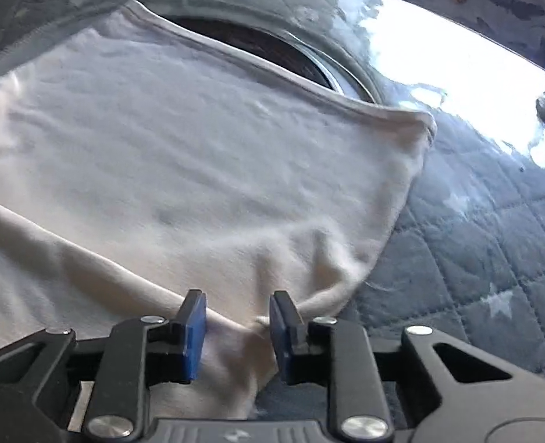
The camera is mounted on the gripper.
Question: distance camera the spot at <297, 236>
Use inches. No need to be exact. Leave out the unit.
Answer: 9

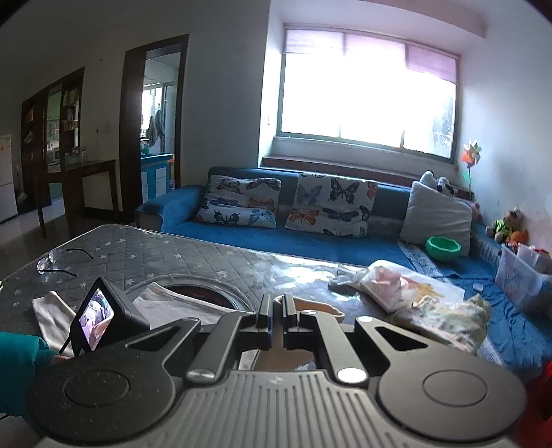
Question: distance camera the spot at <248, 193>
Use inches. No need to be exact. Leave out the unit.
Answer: 78

